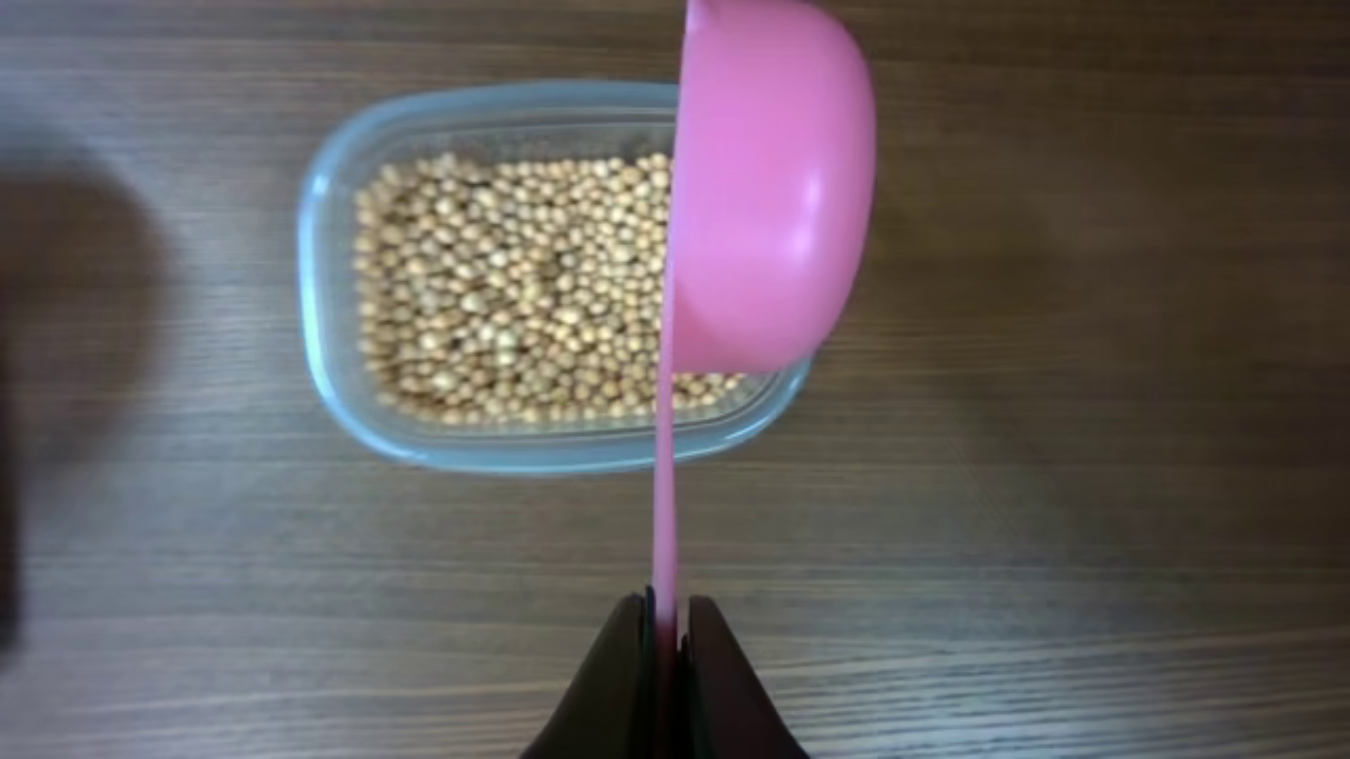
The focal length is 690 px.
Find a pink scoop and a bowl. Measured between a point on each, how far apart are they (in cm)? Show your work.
Pink scoop: at (775, 129), depth: about 10.5 cm
Bowl: at (545, 119), depth: about 21.8 cm
Offset in the image plane: about 7.1 cm
Depth offset = 21.8 - 10.5 = 11.3 cm
Straight-line distance = sqrt(offset in the image plane^2 + depth offset^2) = sqrt(7.1^2 + 11.3^2) = 13.3 cm
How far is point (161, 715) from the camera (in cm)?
27.8
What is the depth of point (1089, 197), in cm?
29.7
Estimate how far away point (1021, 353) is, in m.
0.30
